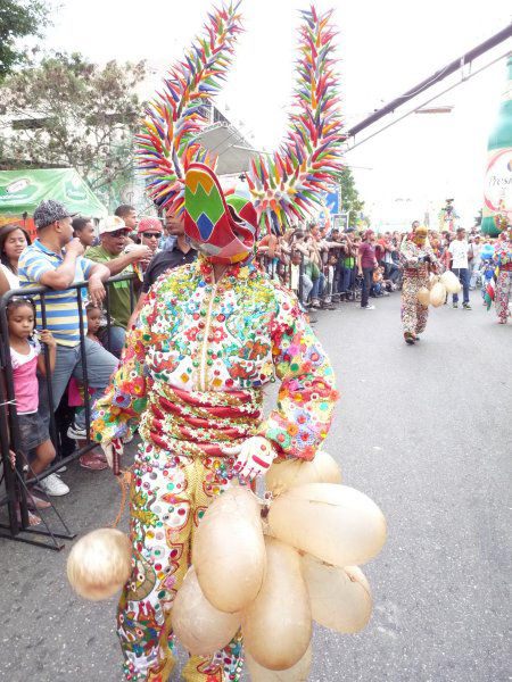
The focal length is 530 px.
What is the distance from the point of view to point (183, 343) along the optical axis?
174 cm

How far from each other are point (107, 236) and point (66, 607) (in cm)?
305

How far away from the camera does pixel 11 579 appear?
8.93 feet

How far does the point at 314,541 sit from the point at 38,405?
2425 millimetres

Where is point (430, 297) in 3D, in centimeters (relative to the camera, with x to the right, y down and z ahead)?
(263, -66, 793)

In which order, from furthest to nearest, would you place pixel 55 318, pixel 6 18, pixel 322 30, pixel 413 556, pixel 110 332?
pixel 6 18, pixel 110 332, pixel 55 318, pixel 413 556, pixel 322 30

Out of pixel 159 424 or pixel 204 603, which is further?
pixel 159 424

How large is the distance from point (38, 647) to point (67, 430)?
1956 millimetres

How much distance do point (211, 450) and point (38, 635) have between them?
4.57 ft

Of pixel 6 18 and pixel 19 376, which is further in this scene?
pixel 6 18

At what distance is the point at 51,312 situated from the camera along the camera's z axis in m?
3.47

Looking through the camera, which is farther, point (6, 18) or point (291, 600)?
point (6, 18)

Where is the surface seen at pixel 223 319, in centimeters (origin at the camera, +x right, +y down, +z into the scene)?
(-11, -7, 174)

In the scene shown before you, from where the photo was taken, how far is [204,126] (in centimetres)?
192

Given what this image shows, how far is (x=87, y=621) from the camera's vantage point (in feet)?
7.98

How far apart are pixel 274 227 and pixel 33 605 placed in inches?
84.0

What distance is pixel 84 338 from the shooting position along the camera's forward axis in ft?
12.0

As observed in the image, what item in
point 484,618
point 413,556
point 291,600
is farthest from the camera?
point 413,556

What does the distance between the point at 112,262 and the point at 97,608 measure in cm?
263

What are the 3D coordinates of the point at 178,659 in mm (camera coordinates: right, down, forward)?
(-330, 1353, 2230)

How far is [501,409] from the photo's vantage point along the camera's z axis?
18.0 ft

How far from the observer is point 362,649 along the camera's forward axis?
2287 mm

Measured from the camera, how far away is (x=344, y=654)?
226 cm
